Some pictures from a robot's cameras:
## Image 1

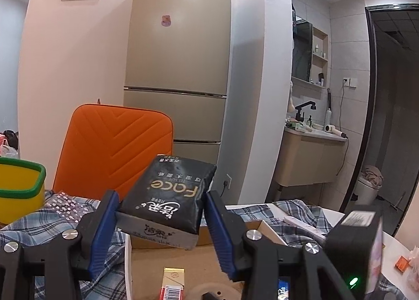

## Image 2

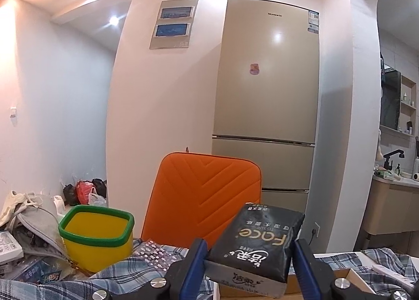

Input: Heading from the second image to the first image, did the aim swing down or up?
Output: down
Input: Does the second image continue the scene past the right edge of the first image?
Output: no
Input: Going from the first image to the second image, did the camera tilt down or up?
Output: up
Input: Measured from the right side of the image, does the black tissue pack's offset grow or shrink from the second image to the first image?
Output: grow
